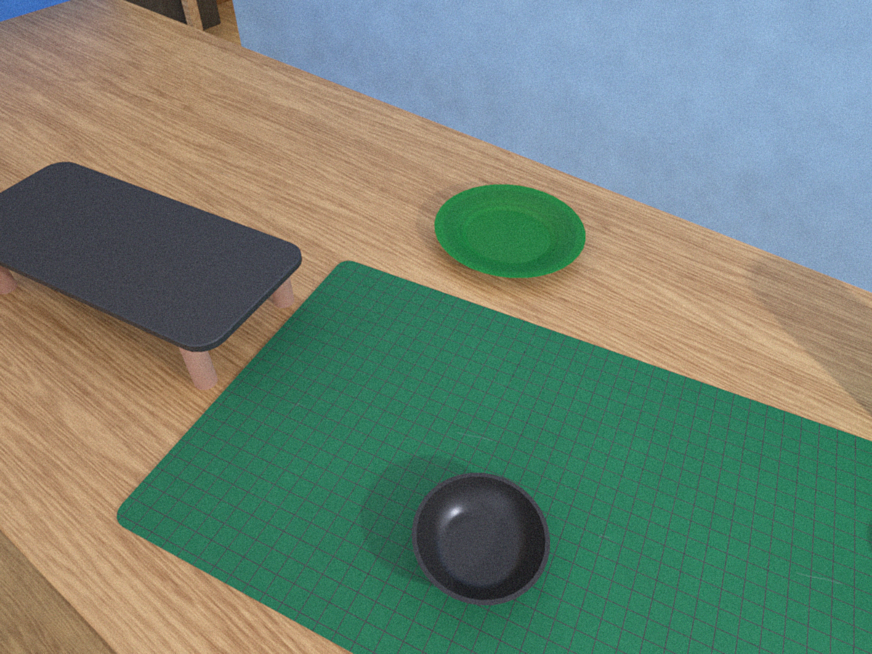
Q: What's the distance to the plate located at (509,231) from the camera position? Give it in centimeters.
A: ~63.9 cm
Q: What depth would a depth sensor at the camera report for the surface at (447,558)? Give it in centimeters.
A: ~40.1 cm
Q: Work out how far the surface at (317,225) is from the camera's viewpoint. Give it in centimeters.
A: ~64.3 cm
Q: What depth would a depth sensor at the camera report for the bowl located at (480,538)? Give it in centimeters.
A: ~41.0 cm
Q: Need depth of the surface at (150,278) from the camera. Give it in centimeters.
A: ~48.9 cm
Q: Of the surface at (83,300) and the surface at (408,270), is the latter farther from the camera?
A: yes
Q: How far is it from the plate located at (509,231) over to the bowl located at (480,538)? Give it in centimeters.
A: ~33.3 cm
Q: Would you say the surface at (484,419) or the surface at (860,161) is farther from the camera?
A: the surface at (860,161)
